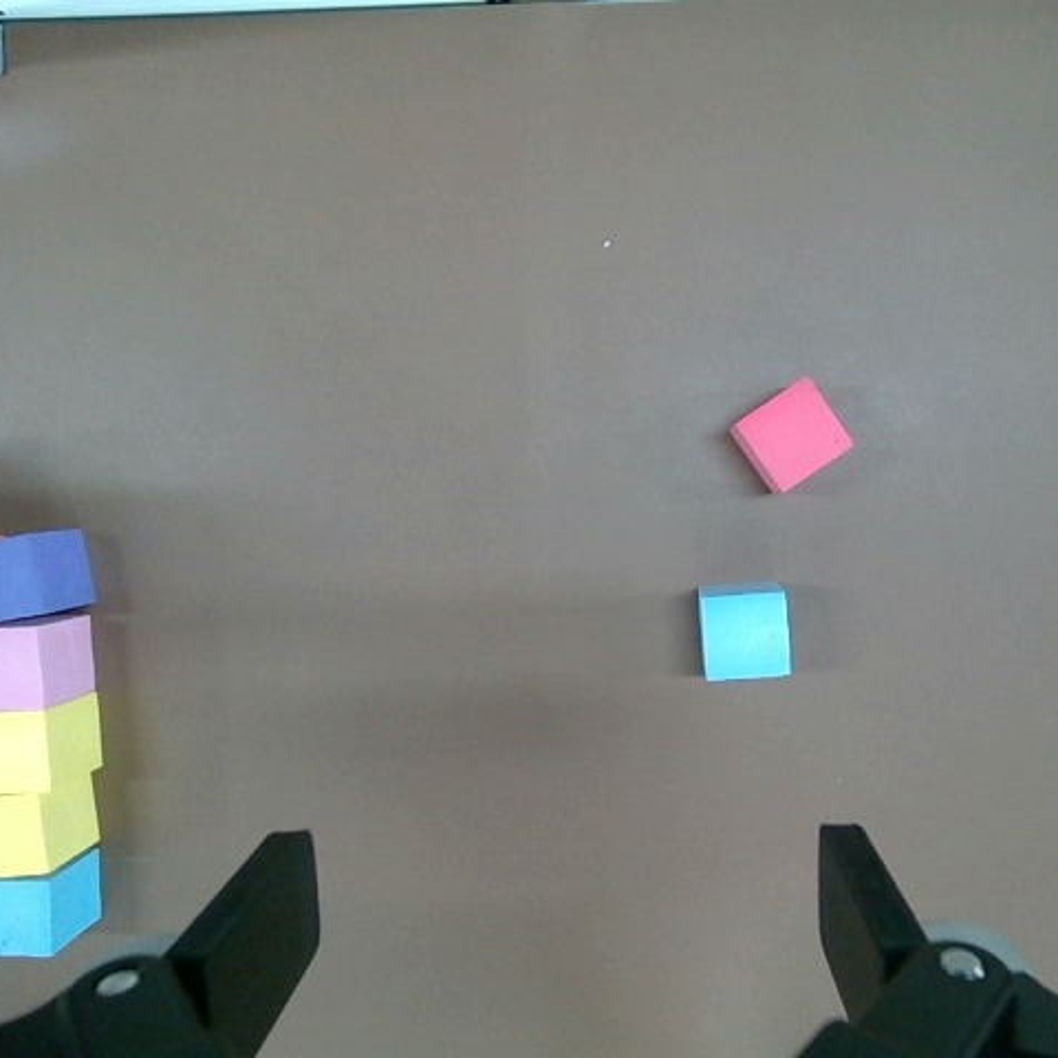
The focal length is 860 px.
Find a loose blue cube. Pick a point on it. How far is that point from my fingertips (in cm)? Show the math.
Where the fingertips would meet: at (568, 843), depth ≈ 16.4 cm
Loose blue cube: at (746, 635), depth ≈ 59.7 cm
Ahead = object depth − fingertip depth = 59.7 − 16.4 = 43.3 cm
Right of the fingertips ≈ 9.6 cm
Down from the fingertips ≈ 1.3 cm
Total distance = √(ahead² + right² + down²) = √(43.3² + 9.6² + 1.3²) = 44.4 cm
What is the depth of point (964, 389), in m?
0.634
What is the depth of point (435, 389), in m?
0.655
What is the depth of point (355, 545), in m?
0.666
